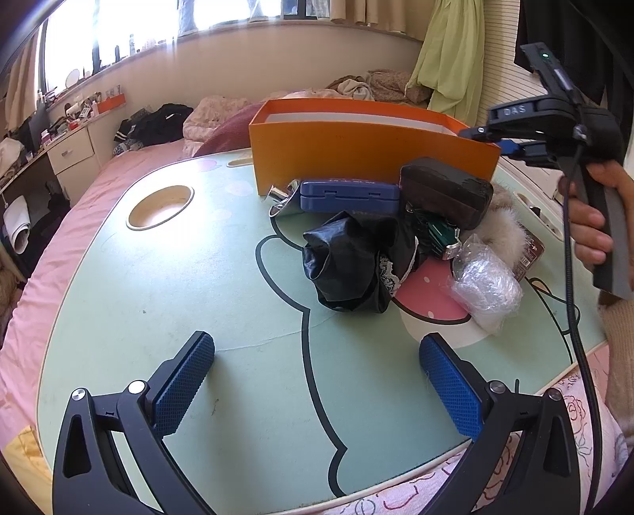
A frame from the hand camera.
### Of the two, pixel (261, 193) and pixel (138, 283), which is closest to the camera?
Pixel (138, 283)

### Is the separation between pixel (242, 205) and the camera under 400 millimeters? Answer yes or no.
Yes

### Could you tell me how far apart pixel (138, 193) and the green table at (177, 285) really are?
Approx. 174 millimeters

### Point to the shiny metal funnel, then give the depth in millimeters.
No shiny metal funnel in view

